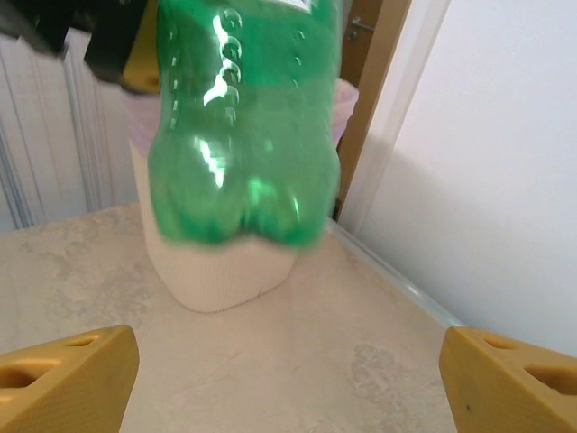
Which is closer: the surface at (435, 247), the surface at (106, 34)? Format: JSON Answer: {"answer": "surface at (106, 34)"}
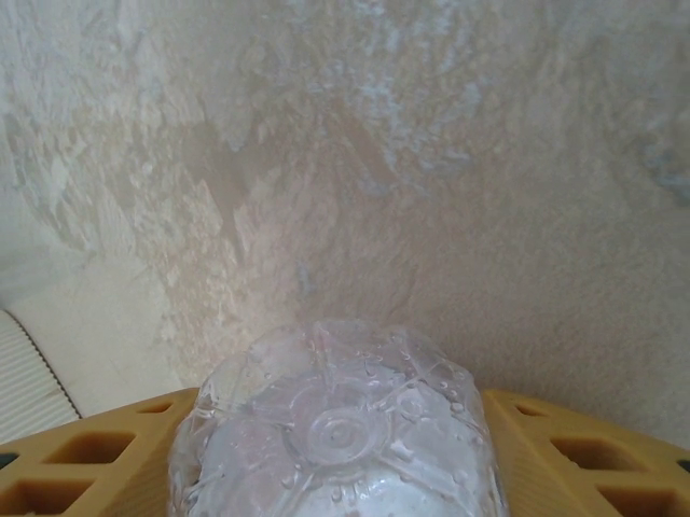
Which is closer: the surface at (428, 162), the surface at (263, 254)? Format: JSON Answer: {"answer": "surface at (428, 162)"}
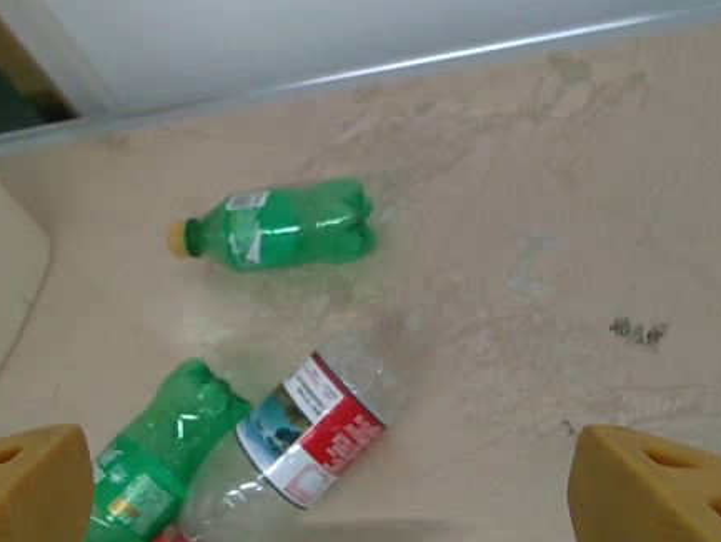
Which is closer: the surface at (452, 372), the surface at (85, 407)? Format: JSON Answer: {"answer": "surface at (452, 372)"}
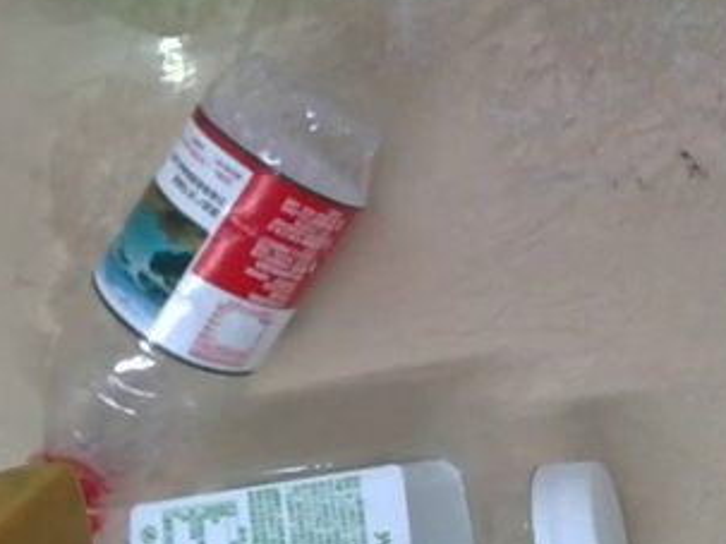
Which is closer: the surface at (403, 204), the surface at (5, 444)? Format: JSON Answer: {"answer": "surface at (403, 204)"}
